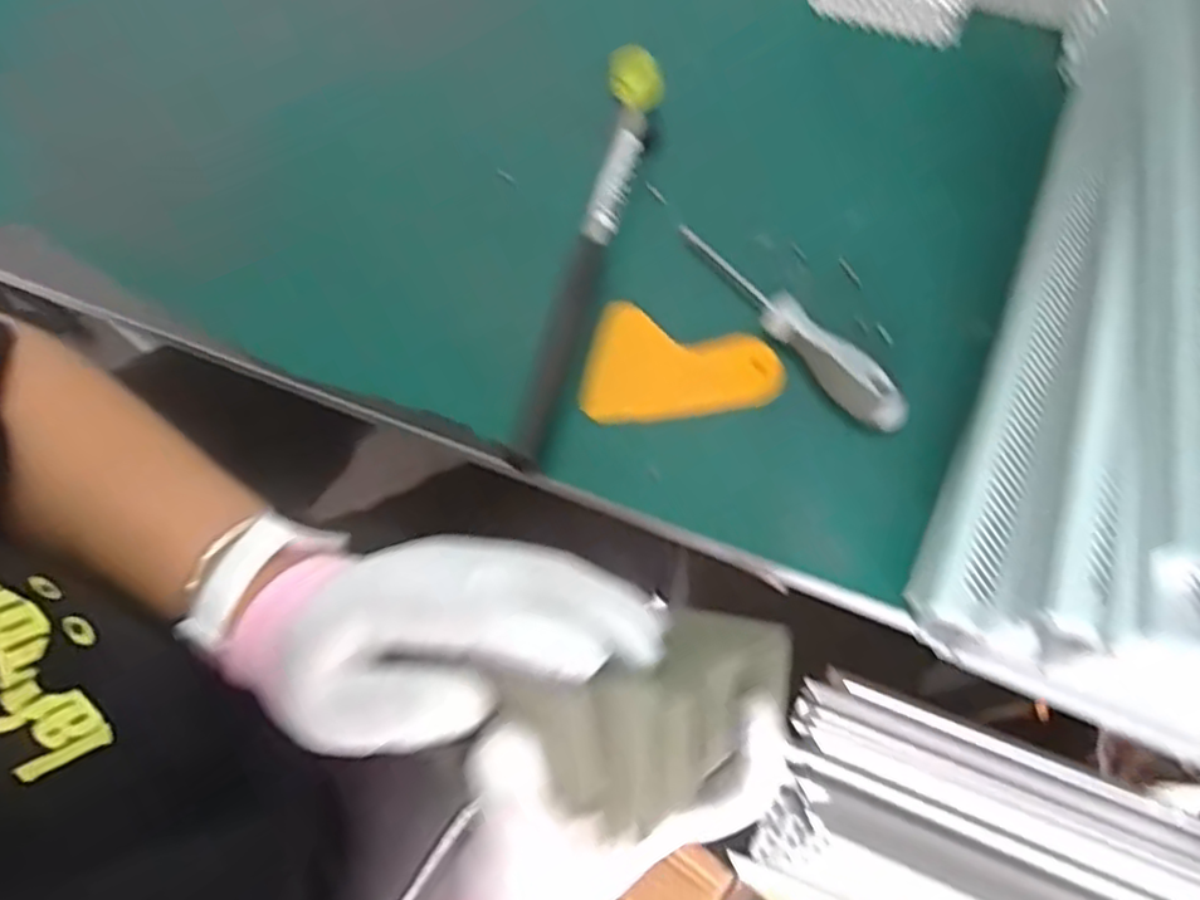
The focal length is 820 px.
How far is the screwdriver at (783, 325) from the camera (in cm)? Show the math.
Edge pixels: (685, 225), (893, 432)
Actual size across the view ≈ 16.0 cm
Apparent size = √((893 − 685)² + (432 − 225)²) = 293 px
Depth = focal length × actual size / apparent size = 820 × 16.0 / 293 = 44.8 cm
